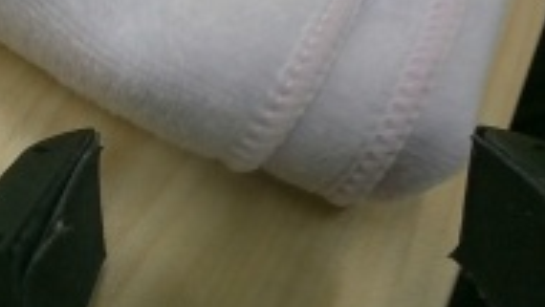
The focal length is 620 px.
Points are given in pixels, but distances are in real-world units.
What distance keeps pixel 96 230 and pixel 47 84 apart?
0.120ft

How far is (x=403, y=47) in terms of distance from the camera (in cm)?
9.8

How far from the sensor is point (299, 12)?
3.76 inches

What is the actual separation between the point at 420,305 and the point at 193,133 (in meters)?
0.076

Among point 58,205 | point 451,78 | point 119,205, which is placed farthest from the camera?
point 119,205

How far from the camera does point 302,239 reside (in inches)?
5.50

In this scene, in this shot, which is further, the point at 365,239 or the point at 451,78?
the point at 365,239

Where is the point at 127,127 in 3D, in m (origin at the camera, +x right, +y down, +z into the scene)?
(-0.028, -0.005, 0.118)

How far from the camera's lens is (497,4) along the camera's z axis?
122mm

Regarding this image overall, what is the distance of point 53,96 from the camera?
0.114 meters

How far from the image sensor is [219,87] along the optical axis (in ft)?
0.306

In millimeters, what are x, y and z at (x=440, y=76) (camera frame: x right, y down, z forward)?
(27, -13, 103)

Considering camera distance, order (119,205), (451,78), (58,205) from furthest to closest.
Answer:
(119,205) > (451,78) > (58,205)

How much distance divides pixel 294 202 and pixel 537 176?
6.3 centimetres

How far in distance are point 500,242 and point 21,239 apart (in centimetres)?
6.6

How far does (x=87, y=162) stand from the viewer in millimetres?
90

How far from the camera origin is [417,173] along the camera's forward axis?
0.111 metres

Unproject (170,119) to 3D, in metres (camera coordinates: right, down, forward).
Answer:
(-0.017, -0.006, 0.100)

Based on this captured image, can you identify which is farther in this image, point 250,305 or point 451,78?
point 250,305

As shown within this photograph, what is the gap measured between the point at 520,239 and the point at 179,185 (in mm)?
69

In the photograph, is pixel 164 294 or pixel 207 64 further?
pixel 164 294

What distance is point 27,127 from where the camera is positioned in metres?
0.111

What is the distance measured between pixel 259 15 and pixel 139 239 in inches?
2.17
